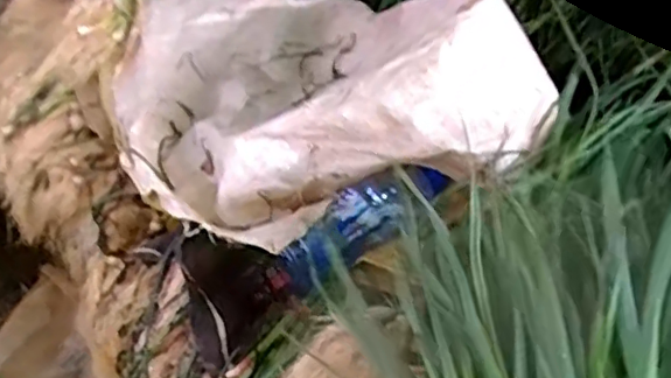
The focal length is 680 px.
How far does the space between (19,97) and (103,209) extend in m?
0.250

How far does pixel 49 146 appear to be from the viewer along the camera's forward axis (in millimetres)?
1041

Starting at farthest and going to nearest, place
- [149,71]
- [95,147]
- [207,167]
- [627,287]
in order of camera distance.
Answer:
[95,147]
[149,71]
[207,167]
[627,287]

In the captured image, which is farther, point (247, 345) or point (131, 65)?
point (131, 65)

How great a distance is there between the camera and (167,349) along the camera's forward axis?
0.790m

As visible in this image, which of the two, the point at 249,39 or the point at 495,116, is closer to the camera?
the point at 495,116

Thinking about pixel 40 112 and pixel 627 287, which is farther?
pixel 40 112

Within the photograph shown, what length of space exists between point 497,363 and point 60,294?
934 mm

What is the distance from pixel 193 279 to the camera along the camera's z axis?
0.704 m

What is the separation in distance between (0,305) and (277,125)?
3.112 ft

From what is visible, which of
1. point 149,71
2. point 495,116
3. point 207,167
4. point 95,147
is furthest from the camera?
point 95,147

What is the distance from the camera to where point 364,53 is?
0.843 m

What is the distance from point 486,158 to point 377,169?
118 millimetres

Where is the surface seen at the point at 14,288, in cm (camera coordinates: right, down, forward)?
(-67.1, 20.9, 140.7)

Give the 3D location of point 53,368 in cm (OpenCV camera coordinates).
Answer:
(-44.2, 28.0, 105.5)

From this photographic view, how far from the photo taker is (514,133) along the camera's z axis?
69.5 centimetres

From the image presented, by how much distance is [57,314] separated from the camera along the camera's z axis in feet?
3.656

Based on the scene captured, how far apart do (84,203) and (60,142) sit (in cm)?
10.8

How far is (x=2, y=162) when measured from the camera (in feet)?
3.392

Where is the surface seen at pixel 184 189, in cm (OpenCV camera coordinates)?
(-17.9, 0.1, 80.6)

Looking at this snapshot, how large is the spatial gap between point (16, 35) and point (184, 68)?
46.3cm

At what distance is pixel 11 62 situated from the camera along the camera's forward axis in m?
1.232

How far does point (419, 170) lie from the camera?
2.453 ft
